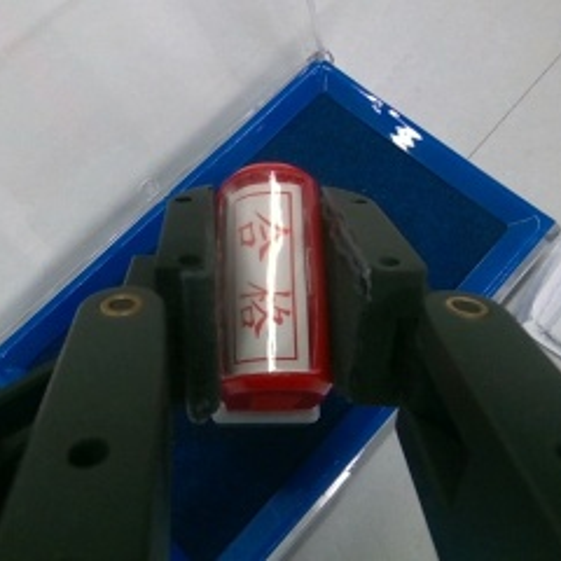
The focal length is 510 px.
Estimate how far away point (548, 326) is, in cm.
13.8
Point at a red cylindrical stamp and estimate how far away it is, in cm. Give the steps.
Pixel: (269, 276)
Opposite edges: (263, 164), (278, 411)
Apparent size = sqrt((278 - 263)**2 + (411 - 164)**2) = 247 px
Real size ~ 5.1 cm
Depth = focal length * real size / apparent size = 510 * 5.1 / 247 = 10.5 cm
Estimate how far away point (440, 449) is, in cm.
7.3
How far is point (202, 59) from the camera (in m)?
0.178
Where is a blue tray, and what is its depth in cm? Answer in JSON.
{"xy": [253, 473], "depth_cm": 11.9}
